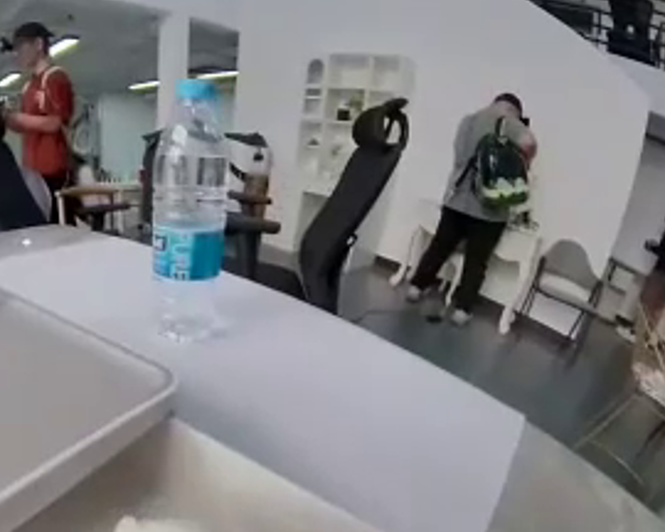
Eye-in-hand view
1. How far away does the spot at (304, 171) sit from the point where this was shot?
about 4.16 m
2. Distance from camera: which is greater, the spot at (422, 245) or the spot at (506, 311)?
the spot at (422, 245)
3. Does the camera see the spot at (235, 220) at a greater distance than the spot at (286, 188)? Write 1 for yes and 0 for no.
0
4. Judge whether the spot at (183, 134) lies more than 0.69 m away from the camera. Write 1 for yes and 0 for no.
0
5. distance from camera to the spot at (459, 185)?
about 2.85 m
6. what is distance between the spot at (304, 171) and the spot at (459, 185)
about 1.80 m
